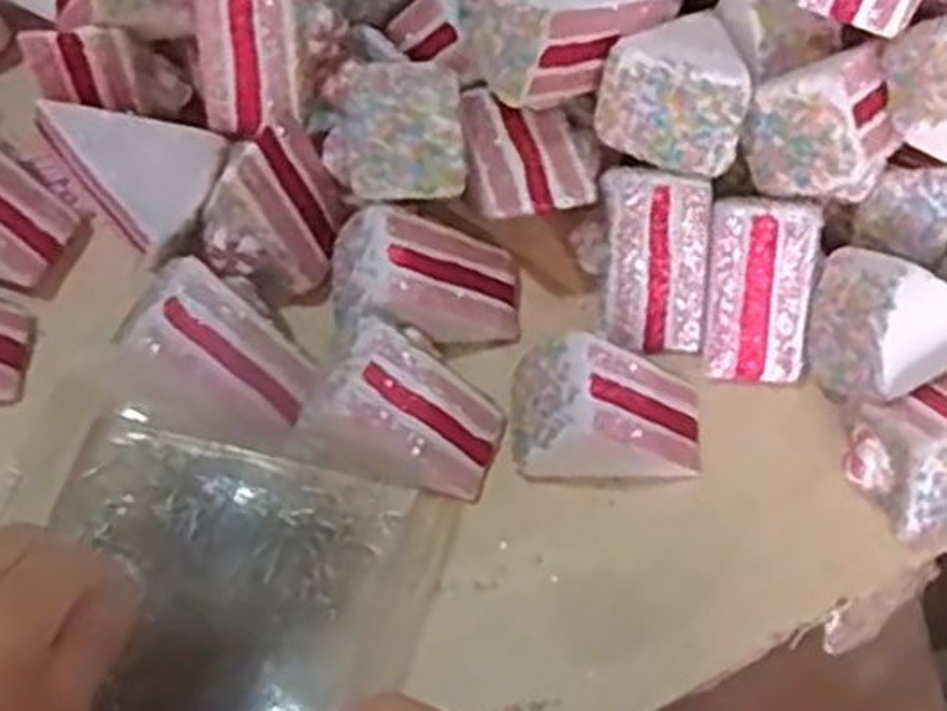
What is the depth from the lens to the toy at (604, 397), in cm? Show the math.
Edge pixels: (510, 406), (697, 406)
Physical size across the line of sight ≈ 8.7 cm
Size in the image = 697 - 510 = 187 px
Focal length ≈ 1130 px
Distance from the camera = focal length × physical size / size in the image = 1130 × 8.7 / 187 = 52.6 cm
